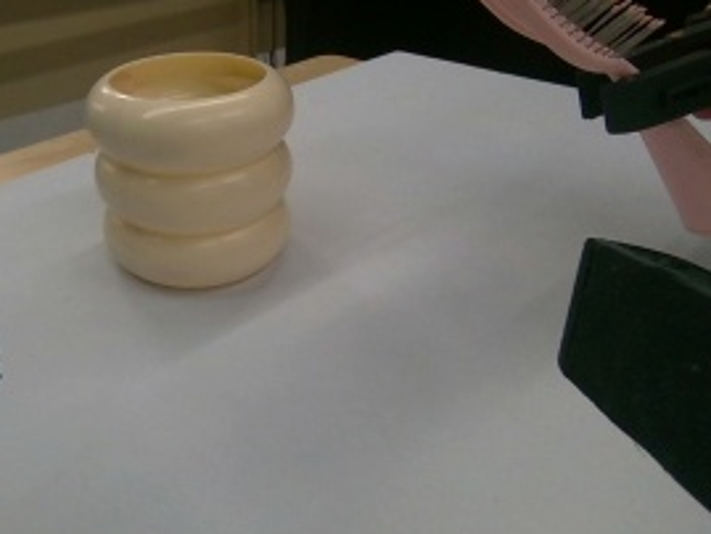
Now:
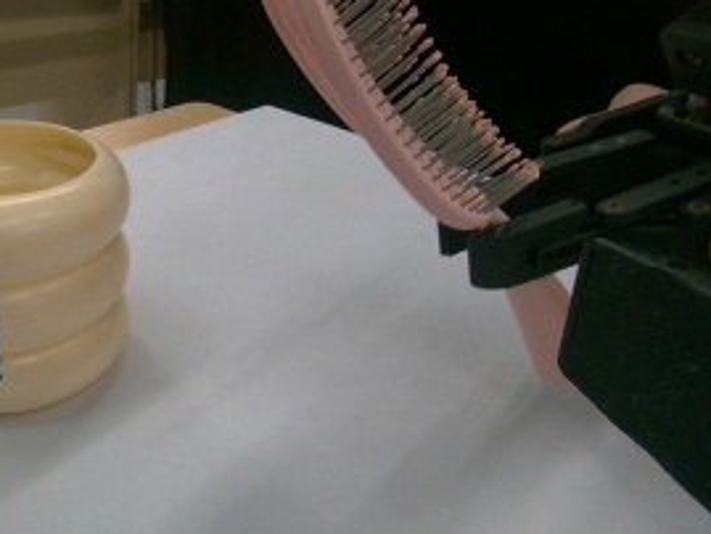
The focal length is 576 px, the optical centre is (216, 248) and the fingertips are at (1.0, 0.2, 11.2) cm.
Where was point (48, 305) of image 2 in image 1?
[226, 195]
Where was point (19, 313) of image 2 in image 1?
[201, 201]
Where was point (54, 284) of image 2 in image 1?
[231, 177]
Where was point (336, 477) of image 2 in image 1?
[480, 334]
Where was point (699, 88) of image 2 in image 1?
out of view
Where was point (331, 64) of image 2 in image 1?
out of view
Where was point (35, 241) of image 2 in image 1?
[217, 138]
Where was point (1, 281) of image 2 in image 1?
[187, 170]
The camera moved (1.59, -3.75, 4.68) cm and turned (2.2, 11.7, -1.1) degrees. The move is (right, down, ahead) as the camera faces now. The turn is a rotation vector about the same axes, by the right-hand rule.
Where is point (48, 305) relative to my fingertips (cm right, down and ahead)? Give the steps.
Match in image 1: (226, 195)
Lens distortion: small
Corrected for the turn = (226, 195) rotated by (-2.2, -11.7, 1.1) degrees = (108, 216)
Shift in y = 216 − 305 = -89 px
Pixels from centre = 216 − 248 = -32 px
Depth = (focal length × move down − pixels from centre × move ahead) / shift = (576 × (-3.75) − (-32) × 4.68) / (-89) = (-2160 − (-149.76)) / (-89) = -2010.24 / (-89) = 22.6 cm
Right of the camera = (x − centre x) × depth / focal length = (48 − 216) × 22.6 / 576 = -6.6 cm
Down from the camera = (y − centre y) × depth / focal length = (305 − 248) × 22.6 / 576 = 2.2 cm
Offset = (right, down, depth) − fingertips = (-6.6, 2.2, 22.6) − (1.0, 0.2, 11.2) = (-7.6, 2.0, 11.4) cm
If I closed now, would that point be between the fingertips? no
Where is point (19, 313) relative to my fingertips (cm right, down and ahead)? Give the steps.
Match in image 1: (201, 201)
Lens distortion: small
Corrected for the turn = (201, 201) rotated by (-2.2, -11.7, 1.1) degrees = (82, 221)
Shift in y = 221 − 313 = -92 px
Pixels from centre = 221 − 248 = -27 px
Depth = (focal length × move down − pixels from centre × move ahead) / shift = (576 × (-3.75) − (-27) × 4.68) / (-92) = (-2160 − (-126.36)) / (-92) = -2033.64 / (-92) = 22.1 cm
Right of the camera = (x − centre x) × depth / focal length = (19 − 216) × 22.1 / 576 = -7.6 cm
Down from the camera = (y − centre y) × depth / focal length = (313 − 248) × 22.1 / 576 = 2.5 cm
Offset = (right, down, depth) − fingertips = (-7.6, 2.5, 22.1) − (1.0, 0.2, 11.2) = (-8.6, 2.3, 10.9) cm
If I closed now, would that point be between the fingertips? no
